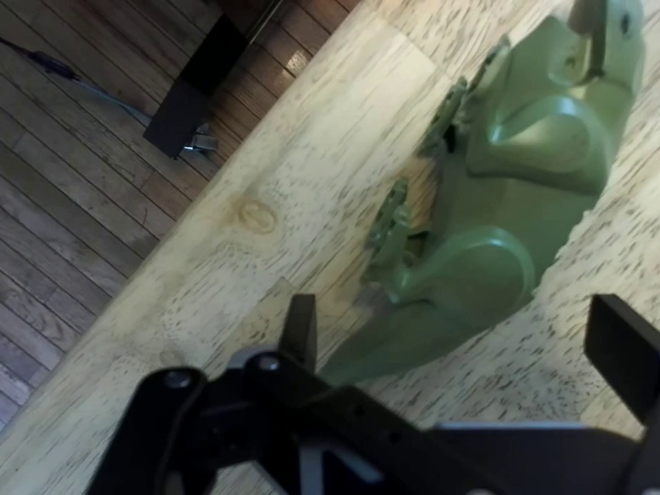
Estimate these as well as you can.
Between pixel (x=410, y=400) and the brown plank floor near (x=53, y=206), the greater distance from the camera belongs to the brown plank floor near (x=53, y=206).
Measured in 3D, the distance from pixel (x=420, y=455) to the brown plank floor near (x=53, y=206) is 1.217 m.
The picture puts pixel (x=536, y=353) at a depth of 0.197 m.
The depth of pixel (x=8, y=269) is 1.164 m.
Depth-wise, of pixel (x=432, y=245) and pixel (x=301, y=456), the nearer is pixel (x=301, y=456).
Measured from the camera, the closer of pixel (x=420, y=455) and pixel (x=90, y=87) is pixel (x=420, y=455).
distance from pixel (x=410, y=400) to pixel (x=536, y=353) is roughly 0.054 m
